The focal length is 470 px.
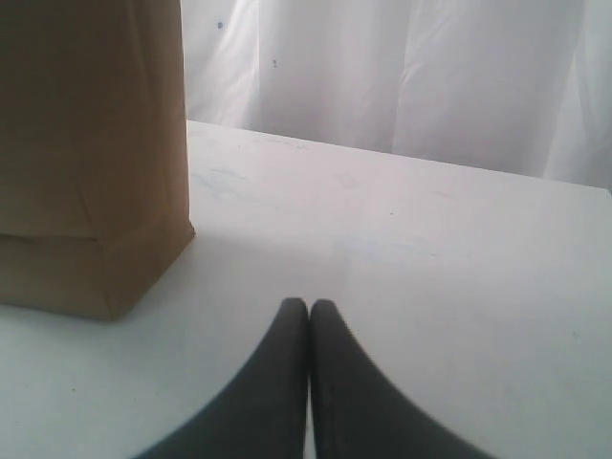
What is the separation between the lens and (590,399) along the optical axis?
1.104 feet

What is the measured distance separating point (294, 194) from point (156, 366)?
29.8 centimetres

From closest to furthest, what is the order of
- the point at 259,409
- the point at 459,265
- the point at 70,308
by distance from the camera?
the point at 259,409, the point at 70,308, the point at 459,265

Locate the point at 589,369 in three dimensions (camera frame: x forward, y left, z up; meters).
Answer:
(0.361, -0.216, -0.122)

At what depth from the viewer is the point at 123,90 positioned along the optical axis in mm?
316

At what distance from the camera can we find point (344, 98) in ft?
2.57

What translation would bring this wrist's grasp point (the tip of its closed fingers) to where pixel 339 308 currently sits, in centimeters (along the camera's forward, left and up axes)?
(28.4, -3.1, -5.4)

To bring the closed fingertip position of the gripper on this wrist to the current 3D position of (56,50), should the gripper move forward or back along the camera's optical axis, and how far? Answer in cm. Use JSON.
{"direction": "forward", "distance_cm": 15.2}

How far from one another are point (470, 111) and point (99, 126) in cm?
58.1

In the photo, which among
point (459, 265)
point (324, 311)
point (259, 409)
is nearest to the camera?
point (259, 409)

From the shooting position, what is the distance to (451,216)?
564mm

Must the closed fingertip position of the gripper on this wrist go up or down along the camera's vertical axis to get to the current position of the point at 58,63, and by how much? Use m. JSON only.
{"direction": "up", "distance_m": 0.116}

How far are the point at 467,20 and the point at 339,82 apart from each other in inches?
8.18

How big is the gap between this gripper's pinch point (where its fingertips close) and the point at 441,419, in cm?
23.9

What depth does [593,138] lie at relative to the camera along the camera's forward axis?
0.69 metres

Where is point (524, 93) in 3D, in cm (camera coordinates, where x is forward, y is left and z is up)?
(69.3, -32.0, 16.8)

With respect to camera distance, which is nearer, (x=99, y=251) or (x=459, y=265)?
(x=99, y=251)

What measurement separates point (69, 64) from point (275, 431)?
10.98 inches

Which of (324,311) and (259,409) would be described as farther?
(324,311)

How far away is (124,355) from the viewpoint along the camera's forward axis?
34.5 cm

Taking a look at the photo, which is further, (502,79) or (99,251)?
(502,79)

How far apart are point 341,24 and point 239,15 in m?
0.17

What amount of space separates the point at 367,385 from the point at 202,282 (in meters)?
0.36

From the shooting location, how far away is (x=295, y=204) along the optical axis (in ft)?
1.86

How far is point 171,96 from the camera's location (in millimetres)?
373

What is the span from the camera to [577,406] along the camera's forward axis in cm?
33.0

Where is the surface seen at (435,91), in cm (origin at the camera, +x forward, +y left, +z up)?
(73.4, -20.3, 18.1)
